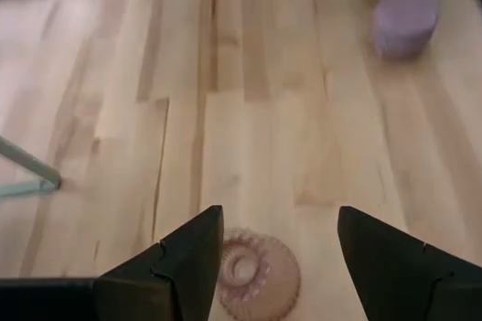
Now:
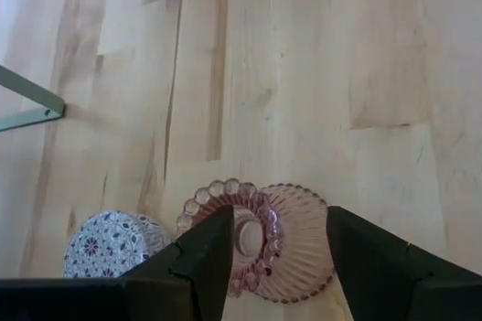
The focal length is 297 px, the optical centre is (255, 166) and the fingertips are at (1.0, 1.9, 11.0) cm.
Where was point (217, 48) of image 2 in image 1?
[196, 143]
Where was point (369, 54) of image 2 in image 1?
[305, 155]
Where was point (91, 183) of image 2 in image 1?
[84, 246]
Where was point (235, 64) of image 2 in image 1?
[210, 156]
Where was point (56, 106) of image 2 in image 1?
[52, 178]
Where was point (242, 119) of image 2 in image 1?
[216, 197]
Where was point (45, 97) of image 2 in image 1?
[42, 168]
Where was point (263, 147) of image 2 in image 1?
[232, 219]
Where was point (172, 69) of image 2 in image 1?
[160, 155]
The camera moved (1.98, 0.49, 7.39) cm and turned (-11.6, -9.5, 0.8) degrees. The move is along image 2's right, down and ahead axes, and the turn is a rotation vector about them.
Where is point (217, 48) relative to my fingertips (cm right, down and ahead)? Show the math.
Match in image 1: (196, 143)
Lens distortion: small
With the camera's turn undone = (196, 143) rotated by (11.6, 9.5, -0.8) degrees = (244, 82)
Disparity in y = 82 − 48 = 34 px
Pixels from centre = 82 − 166 = -84 px
Depth = (focal length × move down − pixels from centre × move ahead) / disparity = (297 × 0.49 − (-84) × 7.39) / 34 = (145.53 − (-620.76)) / 34 = 766.29 / 34 = 22.5 cm
Right of the camera = (x − centre x) × depth / focal length = (217 − 255) × 22.5 / 297 = -2.9 cm
Down from the camera = (y − centre y) × depth / focal length = (48 − 166) × 22.5 / 297 = -8.9 cm
From the fingertips = (right, down, depth) − fingertips = (-2.9, -8.9, 22.5) − (1.0, 1.9, 11.0) = (-3.9, -10.8, 11.5) cm
Between the fingers? no
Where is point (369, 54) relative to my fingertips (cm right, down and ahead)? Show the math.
Match in image 1: (305, 155)
Lens distortion: small
With the camera's turn undone = (305, 155) rotated by (11.6, 9.5, -0.8) degrees = (359, 90)
Disparity in y = 90 − 54 = 36 px
Pixels from centre = 90 − 166 = -76 px
Depth = (focal length × move down − pixels from centre × move ahead) / disparity = (297 × 0.49 − (-76) × 7.39) / 36 = (145.53 − (-561.64)) / 36 = 707.17 / 36 = 19.6 cm
Right of the camera = (x − centre x) × depth / focal length = (369 − 255) × 19.6 / 297 = 7.5 cm
Down from the camera = (y − centre y) × depth / focal length = (54 − 166) × 19.6 / 297 = -7.4 cm
From the fingertips = (right, down, depth) − fingertips = (7.5, -7.4, 19.6) − (1.0, 1.9, 11.0) = (6.5, -9.3, 8.6) cm
Between the fingers? no
